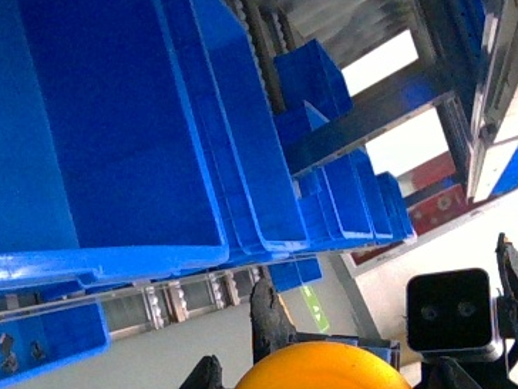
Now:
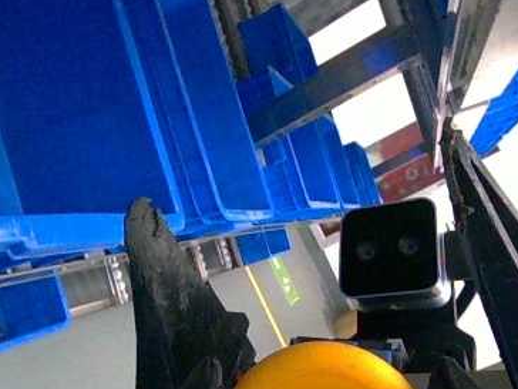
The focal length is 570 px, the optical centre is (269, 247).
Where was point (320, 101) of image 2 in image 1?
[355, 136]
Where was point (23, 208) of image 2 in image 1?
[79, 239]
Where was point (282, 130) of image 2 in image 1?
[317, 163]
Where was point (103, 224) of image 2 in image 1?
[158, 256]
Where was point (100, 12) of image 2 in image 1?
[154, 58]
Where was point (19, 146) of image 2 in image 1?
[76, 180]
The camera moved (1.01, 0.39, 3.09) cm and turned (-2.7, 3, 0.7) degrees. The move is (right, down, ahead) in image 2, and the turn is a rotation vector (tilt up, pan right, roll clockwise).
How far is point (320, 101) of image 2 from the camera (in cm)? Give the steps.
Same point in image 1: (355, 136)
Lens distortion: small
Corrected for the turn = (355, 136) rotated by (2.7, -3, -0.7) degrees = (324, 108)
Parallax in y = 108 - 101 = 7 px, too small to triangulate
Depth ≈ 94.4 cm
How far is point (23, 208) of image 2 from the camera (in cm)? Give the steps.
Same point in image 1: (79, 239)
Lens distortion: small
Corrected for the turn = (79, 239) rotated by (2.7, -3, -0.7) degrees = (45, 214)
Parallax in x = 45 - 23 = 22 px
Pixels from centre = 45 - 269 = -224 px
Depth = (focal length × move right - pixels from centre × move ahead) / parallax = (570 × 1.01 - (-224) × 3.09) / 22 = (575.7 - (-692.16)) / 22 = 1267.86 / 22 = 57.6 cm
